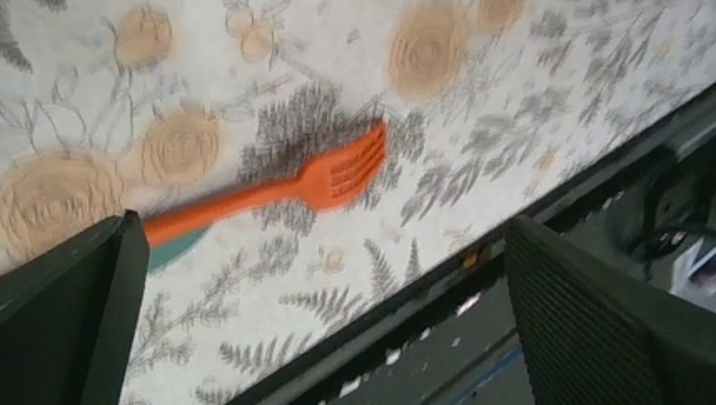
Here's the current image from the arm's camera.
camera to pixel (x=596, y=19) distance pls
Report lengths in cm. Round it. ~34cm.
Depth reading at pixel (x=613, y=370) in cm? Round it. ~9cm.
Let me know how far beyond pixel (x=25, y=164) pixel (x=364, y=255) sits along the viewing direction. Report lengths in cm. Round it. ~11cm.
